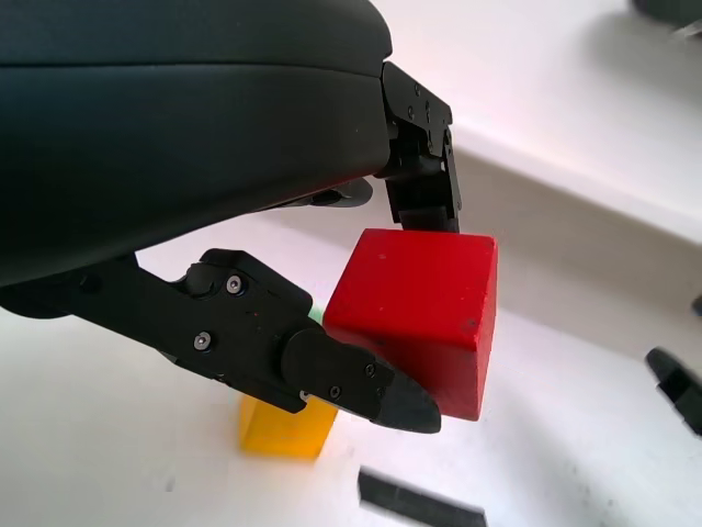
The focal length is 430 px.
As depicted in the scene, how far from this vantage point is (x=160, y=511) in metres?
0.192

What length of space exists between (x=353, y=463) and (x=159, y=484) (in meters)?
0.109

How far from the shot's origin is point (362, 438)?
0.281m

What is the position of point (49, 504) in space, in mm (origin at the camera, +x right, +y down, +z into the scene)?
(-127, 104, 181)

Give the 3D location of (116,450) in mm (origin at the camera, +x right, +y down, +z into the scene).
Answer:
(-117, 96, 214)

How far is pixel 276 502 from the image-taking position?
0.713 feet

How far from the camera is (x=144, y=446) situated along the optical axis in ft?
0.726

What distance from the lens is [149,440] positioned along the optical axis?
0.225m

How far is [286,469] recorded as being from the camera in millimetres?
237

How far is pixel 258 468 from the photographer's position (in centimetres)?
23.2

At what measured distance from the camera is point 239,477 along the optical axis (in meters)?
0.224

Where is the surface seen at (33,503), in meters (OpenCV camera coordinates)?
(-0.132, 0.102, 0.179)

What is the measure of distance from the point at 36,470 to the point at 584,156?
2.337 ft

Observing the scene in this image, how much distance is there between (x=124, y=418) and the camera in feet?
0.766
